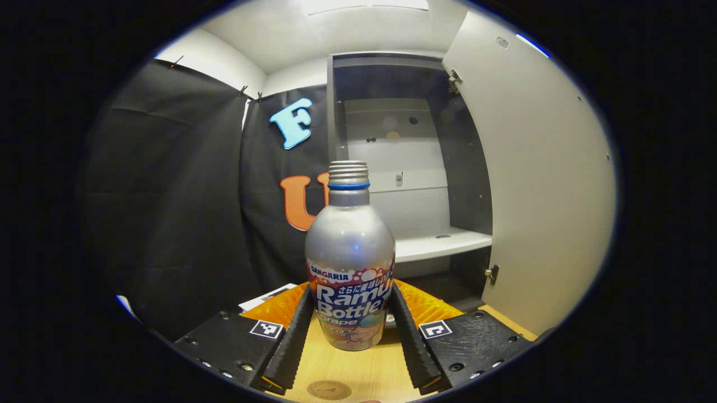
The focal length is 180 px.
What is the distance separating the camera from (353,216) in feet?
0.331

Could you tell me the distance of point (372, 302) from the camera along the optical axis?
3.87 inches

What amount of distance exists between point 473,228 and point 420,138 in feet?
1.314

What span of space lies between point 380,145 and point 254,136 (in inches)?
28.32

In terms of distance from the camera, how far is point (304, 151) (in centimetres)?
81.6

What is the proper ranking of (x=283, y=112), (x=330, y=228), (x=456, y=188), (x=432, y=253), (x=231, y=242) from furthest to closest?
(x=283, y=112) → (x=231, y=242) → (x=456, y=188) → (x=432, y=253) → (x=330, y=228)

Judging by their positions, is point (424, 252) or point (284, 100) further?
point (284, 100)

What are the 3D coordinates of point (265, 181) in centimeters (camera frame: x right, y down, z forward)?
(-44.7, -12.9, 79.6)

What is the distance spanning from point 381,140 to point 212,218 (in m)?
0.801

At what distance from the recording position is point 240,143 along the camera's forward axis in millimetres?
765

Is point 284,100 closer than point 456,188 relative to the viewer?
No

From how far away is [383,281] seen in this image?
0.324ft

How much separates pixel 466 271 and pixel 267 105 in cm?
134.5

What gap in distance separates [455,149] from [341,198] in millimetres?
527

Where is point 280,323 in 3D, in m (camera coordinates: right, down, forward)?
(-0.045, 0.079, 0.075)

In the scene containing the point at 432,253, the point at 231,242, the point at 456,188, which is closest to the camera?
the point at 432,253

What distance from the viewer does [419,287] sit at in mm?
468

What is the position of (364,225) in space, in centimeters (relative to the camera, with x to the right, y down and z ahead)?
(0.4, 1.4, 9.9)

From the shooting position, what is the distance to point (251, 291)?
69.2 centimetres

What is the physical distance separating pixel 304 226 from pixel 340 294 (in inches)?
27.74

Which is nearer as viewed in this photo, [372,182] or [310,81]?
[372,182]

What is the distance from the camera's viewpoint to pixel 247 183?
0.784 m

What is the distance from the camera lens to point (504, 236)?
0.278m
